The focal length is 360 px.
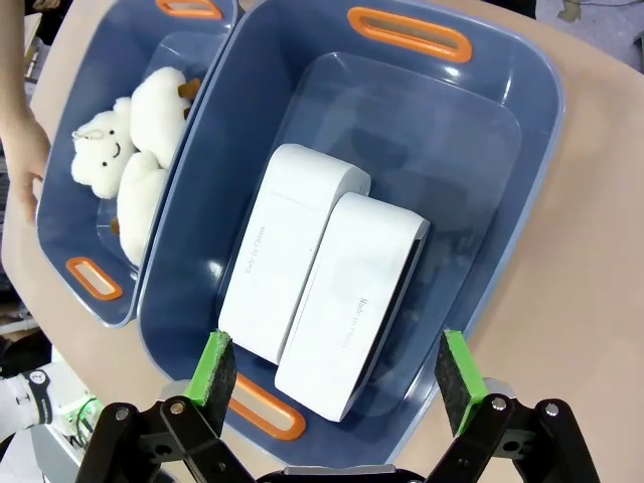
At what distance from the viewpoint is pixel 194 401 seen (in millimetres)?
97

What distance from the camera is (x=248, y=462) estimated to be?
330mm

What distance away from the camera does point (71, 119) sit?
0.303m

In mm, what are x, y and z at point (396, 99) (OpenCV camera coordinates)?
(57, -115, 261)

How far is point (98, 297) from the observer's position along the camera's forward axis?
0.288 metres

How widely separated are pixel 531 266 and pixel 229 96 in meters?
0.245

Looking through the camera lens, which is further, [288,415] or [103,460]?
[288,415]

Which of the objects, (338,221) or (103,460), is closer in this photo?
(103,460)

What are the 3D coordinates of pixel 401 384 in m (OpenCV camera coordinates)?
(0.061, 0.105, 0.264)

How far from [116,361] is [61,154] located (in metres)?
0.264

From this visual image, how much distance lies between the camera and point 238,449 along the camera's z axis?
334 millimetres

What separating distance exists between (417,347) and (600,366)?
5.96 inches

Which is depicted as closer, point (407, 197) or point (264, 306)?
point (264, 306)

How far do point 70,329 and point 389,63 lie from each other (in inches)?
21.24

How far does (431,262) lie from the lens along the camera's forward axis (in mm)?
255

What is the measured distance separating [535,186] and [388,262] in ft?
0.279

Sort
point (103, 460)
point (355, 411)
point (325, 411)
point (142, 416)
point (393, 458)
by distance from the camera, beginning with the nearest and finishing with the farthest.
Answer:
point (103, 460) → point (142, 416) → point (393, 458) → point (325, 411) → point (355, 411)

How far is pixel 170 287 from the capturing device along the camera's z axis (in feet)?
0.868

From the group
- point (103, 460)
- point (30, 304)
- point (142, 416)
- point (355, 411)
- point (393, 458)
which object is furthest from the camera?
point (30, 304)

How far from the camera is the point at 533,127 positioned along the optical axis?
0.192 m

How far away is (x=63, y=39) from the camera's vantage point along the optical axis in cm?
47.4

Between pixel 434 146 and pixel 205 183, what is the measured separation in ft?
0.555

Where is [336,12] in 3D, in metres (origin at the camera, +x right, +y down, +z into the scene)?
(0.009, -0.158, 0.209)
